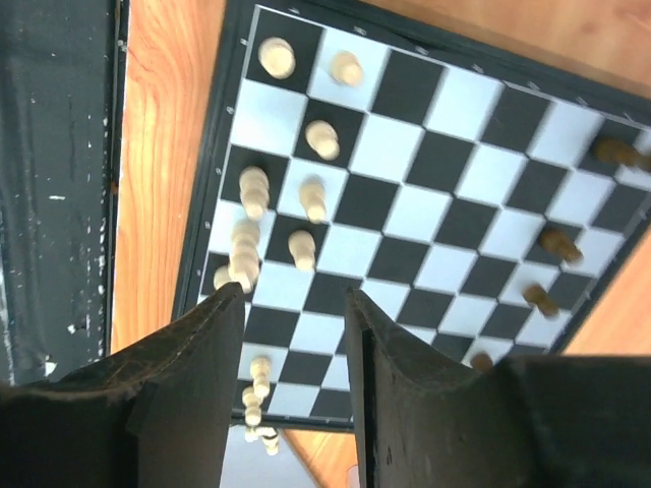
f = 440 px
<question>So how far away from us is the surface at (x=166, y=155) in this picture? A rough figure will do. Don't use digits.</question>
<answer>two hundred sixty millimetres</answer>
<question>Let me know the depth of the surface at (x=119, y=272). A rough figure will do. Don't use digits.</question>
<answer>two hundred ninety-four millimetres</answer>
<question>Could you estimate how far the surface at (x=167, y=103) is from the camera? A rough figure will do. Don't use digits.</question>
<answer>two hundred forty-six millimetres</answer>
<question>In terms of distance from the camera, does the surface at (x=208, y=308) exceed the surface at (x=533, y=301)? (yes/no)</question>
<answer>no</answer>
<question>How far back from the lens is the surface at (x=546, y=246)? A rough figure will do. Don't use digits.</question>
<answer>three hundred six millimetres</answer>
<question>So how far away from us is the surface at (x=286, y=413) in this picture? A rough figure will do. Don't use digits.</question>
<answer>three hundred fifty-eight millimetres</answer>
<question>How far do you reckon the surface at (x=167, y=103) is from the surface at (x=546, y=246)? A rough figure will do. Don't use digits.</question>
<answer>two hundred sixty-four millimetres</answer>
